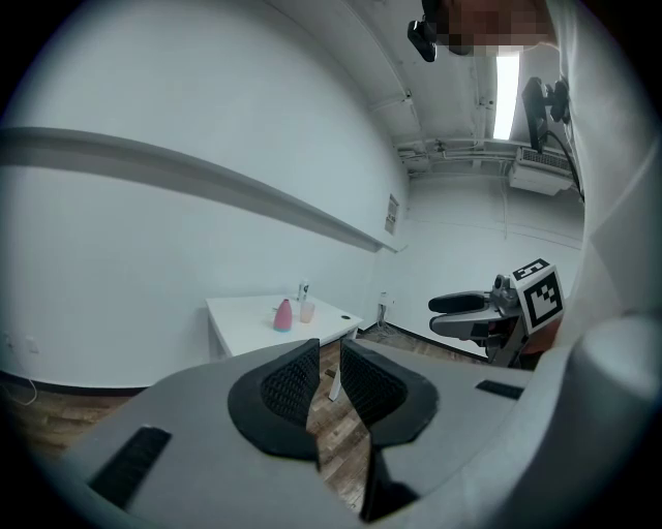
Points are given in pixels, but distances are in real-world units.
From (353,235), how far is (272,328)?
4.762 ft

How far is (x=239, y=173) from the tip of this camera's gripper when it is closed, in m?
0.95

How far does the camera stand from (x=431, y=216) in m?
2.62

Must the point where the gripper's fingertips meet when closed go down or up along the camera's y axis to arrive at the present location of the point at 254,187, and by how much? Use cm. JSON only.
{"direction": "up", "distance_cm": 55.7}

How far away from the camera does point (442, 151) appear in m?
1.80

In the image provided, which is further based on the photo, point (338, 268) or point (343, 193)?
point (338, 268)

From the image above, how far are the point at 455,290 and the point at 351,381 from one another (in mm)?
3057

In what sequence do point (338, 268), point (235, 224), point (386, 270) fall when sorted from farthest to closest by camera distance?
point (386, 270) → point (338, 268) → point (235, 224)

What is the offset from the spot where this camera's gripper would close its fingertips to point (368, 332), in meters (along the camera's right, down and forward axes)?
(0.654, 1.154, 2.496)

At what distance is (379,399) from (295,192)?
1.12m

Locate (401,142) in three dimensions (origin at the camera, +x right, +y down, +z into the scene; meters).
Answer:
(1.114, -1.951, 1.967)

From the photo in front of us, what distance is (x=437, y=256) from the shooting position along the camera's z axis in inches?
98.39

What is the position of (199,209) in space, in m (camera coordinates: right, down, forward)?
(-0.749, -0.315, 0.697)

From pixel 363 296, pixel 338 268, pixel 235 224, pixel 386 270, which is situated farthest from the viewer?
pixel 386 270

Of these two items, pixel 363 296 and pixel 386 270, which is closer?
pixel 363 296

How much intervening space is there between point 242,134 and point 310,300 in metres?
1.24

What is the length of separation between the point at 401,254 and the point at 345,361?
3.09 metres

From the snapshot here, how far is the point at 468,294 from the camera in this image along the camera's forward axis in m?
0.20

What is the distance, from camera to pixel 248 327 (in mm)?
644

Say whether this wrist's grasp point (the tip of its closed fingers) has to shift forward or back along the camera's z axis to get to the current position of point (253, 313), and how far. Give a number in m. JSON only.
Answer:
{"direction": "forward", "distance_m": 0.678}

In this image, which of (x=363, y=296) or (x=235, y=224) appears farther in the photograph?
(x=363, y=296)

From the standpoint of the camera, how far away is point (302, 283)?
1145mm

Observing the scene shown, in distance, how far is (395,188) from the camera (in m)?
2.31

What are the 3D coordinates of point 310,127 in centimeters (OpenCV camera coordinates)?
(-15.7, -104.2, 94.8)

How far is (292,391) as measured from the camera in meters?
0.08

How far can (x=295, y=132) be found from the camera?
87.2 cm

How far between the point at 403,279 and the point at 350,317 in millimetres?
2151
